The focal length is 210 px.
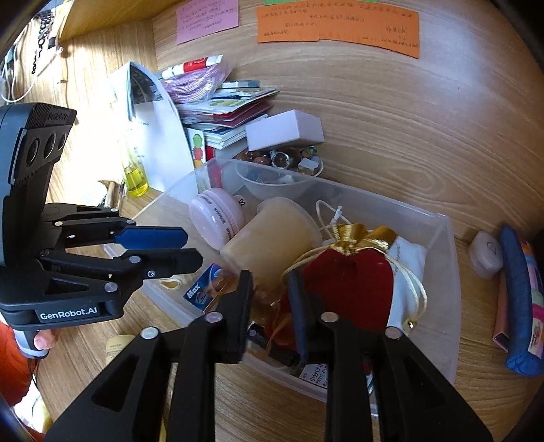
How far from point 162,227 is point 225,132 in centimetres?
13.9

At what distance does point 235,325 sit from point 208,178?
18.7 cm

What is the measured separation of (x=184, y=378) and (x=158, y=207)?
0.551 feet

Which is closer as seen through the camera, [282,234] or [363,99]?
[282,234]

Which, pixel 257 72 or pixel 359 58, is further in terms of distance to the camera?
pixel 257 72

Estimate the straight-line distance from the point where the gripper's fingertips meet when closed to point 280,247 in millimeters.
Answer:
33

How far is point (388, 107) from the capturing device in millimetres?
187

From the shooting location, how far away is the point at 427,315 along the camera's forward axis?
4.33 inches

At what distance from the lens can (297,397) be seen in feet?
0.382

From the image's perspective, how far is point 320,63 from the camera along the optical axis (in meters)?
0.195

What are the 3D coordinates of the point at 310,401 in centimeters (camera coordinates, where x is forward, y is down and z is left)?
(11.3, 13.0, -3.1)

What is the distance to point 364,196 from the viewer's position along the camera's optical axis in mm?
169

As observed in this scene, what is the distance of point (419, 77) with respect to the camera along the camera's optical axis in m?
0.141

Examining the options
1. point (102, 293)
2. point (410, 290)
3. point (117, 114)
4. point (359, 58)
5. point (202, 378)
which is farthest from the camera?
point (117, 114)

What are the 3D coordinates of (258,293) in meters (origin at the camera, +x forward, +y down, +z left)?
(0.144, 0.048, 0.007)

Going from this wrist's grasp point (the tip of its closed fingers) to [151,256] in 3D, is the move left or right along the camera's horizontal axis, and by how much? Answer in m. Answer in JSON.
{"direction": "left", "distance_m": 0.072}

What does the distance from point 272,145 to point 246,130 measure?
0.041m

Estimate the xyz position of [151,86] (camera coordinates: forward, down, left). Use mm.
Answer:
(173, -159, 134)

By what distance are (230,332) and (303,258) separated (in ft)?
0.270

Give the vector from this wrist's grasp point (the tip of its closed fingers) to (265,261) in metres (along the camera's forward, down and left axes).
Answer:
(0.020, -0.011, 0.003)

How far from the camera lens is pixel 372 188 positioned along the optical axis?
0.859 ft

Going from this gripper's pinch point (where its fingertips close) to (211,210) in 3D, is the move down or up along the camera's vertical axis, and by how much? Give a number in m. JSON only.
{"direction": "up", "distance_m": 0.050}

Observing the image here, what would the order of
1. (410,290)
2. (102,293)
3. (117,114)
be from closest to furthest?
(102,293)
(410,290)
(117,114)

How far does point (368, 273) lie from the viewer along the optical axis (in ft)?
0.339

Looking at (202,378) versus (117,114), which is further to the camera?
(117,114)

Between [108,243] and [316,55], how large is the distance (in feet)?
0.977

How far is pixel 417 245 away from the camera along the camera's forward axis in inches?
6.02
